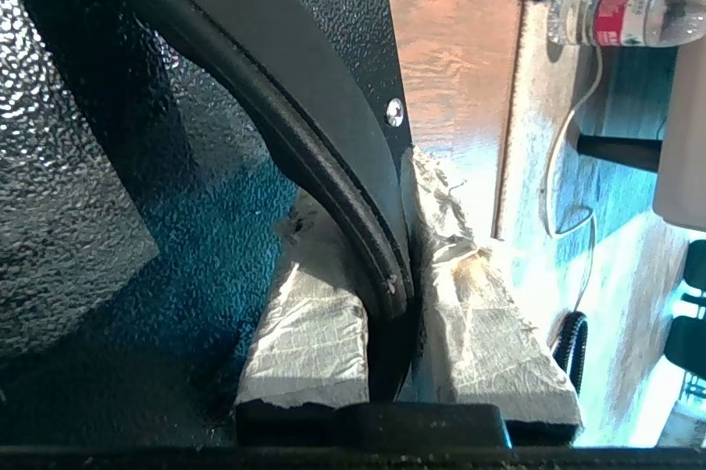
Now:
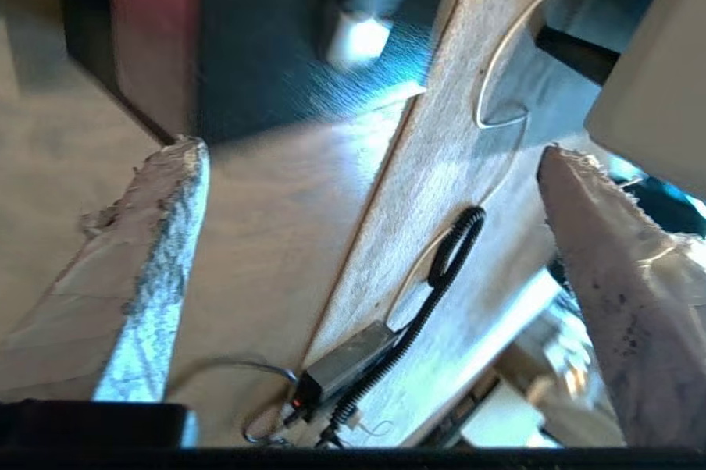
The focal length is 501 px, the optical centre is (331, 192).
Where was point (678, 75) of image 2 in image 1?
out of view
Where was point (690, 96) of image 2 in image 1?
out of view
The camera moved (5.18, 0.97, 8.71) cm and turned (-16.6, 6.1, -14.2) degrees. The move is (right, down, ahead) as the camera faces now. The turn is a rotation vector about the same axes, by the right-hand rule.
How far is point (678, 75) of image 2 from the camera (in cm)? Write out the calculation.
Match in image 1: out of view, so can't triangulate
Depth by eye ≈ 56.5 cm
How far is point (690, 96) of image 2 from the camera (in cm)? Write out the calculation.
Match in image 1: out of view, so can't triangulate
Depth by eye ≈ 55.9 cm
